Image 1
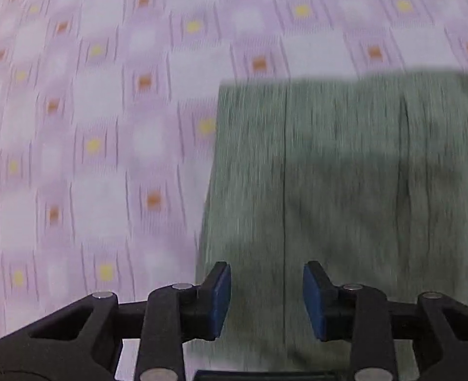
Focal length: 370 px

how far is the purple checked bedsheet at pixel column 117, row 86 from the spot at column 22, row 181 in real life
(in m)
0.100
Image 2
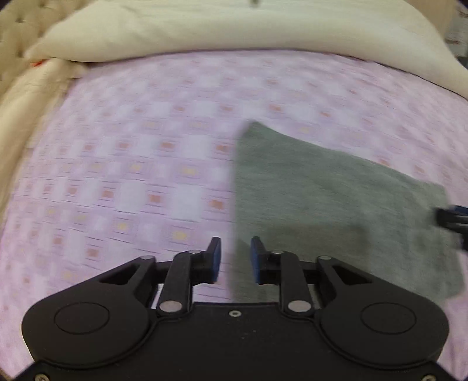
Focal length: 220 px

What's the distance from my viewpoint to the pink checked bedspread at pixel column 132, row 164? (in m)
0.308
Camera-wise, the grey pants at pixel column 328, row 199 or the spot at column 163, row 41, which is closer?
grey pants at pixel column 328, row 199
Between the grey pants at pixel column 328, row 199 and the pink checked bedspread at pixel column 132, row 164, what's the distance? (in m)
0.289
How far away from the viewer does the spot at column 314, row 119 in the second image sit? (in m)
0.346
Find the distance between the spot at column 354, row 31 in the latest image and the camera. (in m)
0.416
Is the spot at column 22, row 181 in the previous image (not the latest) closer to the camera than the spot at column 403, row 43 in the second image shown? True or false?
True.
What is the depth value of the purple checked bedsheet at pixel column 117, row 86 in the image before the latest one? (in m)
0.249
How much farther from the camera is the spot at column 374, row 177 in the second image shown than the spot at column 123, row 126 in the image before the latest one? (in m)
0.052
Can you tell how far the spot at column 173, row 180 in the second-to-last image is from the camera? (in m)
0.223
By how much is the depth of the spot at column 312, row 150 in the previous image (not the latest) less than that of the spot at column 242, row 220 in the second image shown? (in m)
0.087
